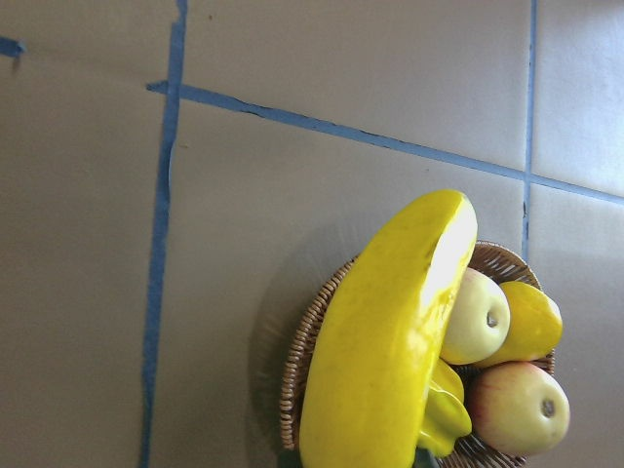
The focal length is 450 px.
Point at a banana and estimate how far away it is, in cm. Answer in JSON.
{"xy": [377, 346], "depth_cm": 16.5}
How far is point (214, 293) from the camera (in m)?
0.324
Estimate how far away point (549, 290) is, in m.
0.536
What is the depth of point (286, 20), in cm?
35.5
